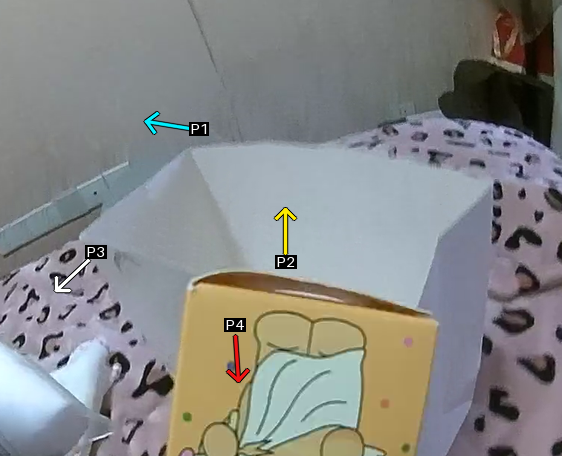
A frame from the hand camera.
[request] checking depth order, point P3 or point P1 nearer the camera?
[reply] point P3
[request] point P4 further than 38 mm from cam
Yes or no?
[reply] Yes.
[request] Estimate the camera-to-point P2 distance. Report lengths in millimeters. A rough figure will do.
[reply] 278
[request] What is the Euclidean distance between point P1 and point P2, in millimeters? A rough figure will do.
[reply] 1060
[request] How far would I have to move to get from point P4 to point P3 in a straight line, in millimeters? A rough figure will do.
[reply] 578
